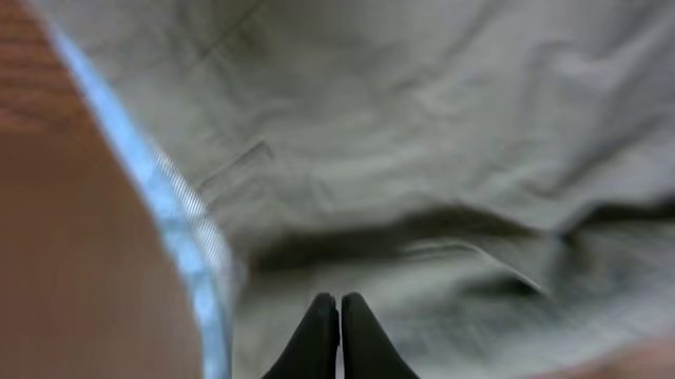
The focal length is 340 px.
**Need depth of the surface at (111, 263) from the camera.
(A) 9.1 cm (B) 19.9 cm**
B

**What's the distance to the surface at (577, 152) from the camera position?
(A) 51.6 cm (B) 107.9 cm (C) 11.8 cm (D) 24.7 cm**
D

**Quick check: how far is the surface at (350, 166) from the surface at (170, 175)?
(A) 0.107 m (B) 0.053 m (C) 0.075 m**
A

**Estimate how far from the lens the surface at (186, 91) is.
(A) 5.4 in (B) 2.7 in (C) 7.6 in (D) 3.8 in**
C

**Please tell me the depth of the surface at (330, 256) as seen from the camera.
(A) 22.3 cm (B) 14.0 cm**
A

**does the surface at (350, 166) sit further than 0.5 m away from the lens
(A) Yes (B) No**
B

